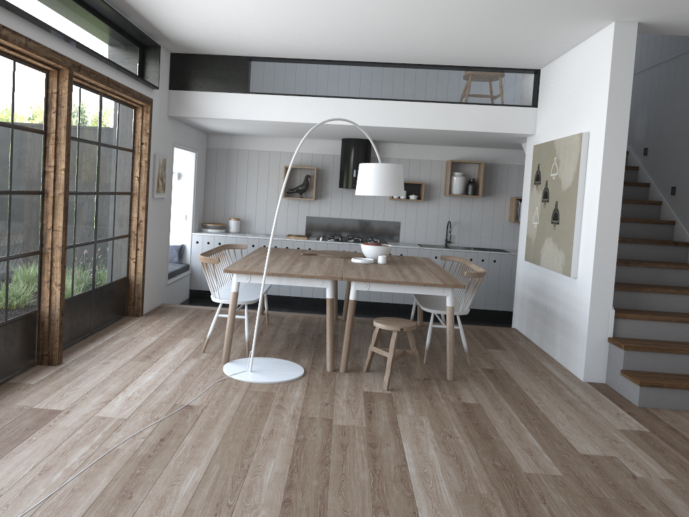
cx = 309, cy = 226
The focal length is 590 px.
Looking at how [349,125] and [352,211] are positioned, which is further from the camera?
[352,211]

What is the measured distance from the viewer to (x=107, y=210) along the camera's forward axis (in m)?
5.52

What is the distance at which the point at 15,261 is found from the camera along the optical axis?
4011 millimetres

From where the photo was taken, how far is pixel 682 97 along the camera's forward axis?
228 inches

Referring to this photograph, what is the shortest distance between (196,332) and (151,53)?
9.40ft

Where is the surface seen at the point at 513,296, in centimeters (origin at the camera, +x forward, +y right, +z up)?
(783, 268, -92)

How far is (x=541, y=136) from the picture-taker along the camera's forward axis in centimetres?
621

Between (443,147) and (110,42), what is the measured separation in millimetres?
4807

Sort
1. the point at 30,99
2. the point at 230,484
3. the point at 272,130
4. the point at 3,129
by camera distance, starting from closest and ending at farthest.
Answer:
the point at 230,484 < the point at 3,129 < the point at 30,99 < the point at 272,130

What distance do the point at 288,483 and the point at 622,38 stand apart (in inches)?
161

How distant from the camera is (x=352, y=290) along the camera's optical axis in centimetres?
464

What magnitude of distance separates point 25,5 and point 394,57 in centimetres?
361

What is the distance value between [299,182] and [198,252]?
5.66 ft

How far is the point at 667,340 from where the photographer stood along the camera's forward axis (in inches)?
186

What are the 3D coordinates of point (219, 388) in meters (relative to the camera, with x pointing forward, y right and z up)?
(4.10, -0.63, -1.12)

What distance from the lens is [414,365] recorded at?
4944 mm

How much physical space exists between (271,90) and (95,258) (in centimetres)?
269

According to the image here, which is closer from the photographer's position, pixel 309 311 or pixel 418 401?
pixel 418 401

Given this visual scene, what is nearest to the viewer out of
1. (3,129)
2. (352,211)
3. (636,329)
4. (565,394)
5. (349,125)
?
(3,129)

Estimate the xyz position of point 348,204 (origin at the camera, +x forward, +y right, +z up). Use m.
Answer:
(8.47, 0.54, 0.32)

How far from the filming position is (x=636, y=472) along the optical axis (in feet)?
10.4

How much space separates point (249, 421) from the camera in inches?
140
